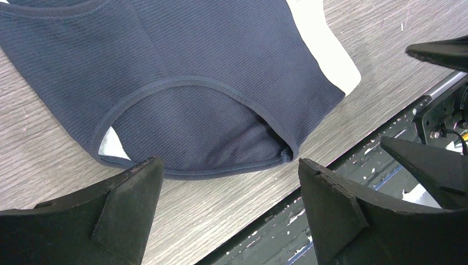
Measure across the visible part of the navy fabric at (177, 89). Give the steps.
True span ≈ 25.3 cm
Endpoints: (34, 89), (339, 89)
Apparent span = 339 − 34 = 305 px
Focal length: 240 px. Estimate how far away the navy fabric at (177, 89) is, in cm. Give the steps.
Depth = focal length × true span / apparent span = 240 × 25.3 / 305 = 19.9 cm
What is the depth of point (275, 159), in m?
0.21
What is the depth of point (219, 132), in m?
0.21
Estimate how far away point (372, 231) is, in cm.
7.0
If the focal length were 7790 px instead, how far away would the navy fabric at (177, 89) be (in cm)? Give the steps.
Depth = focal length × true span / apparent span = 7790 × 25.3 / 305 = 646.2 cm
